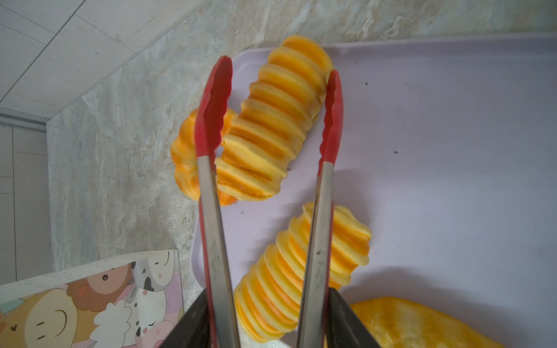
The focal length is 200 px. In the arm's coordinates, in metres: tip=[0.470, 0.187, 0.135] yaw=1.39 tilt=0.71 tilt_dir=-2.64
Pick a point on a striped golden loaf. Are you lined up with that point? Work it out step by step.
Striped golden loaf: pixel (265, 137)
Where the gripper would land if lowered vertically: (265, 300)
Gap right in the image ≈ -0.026 m
Gap up in the image ≈ 0.091 m
Image right, in the arm's axes = (cos(yaw), sin(yaw)) = (cos(1.39), sin(1.39)) = (0.180, 0.984)
Image up, in the arm's axes = (-sin(yaw), cos(yaw)) = (-0.984, 0.180)
Move = gap right · image right + gap up · image up = -0.026 · (0.180, 0.984) + 0.091 · (-0.984, 0.180) = (-0.094, -0.009) m
New position = tip + move = (0.470, 0.187) + (-0.094, -0.009) = (0.376, 0.178) m
Length of the move = √((-0.094)² + (-0.009)²) = 0.094 m
Lined up (within 0.02 m)? 0.094 ≥ 0.02, so no
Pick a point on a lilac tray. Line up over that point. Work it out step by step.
Lilac tray: pixel (445, 168)
Where the gripper would land if lowered vertically: (265, 300)
Gap right in the image ≈ 0.097 m
Gap up in the image ≈ 0.068 m
Image right, in the arm's axes = (cos(yaw), sin(yaw)) = (cos(1.39), sin(1.39)) = (0.180, 0.984)
Image up, in the arm's axes = (-sin(yaw), cos(yaw)) = (-0.984, 0.180)
Move = gap right · image right + gap up · image up = 0.097 · (0.180, 0.984) + 0.068 · (-0.984, 0.180) = (-0.049, 0.108) m
New position = tip + move = (0.470, 0.187) + (-0.049, 0.108) = (0.421, 0.295) m
Length of the move = √((-0.049)² + 0.108²) = 0.119 m
Lined up before moving (within 0.02 m)? 0.119 ≥ 0.02, so no
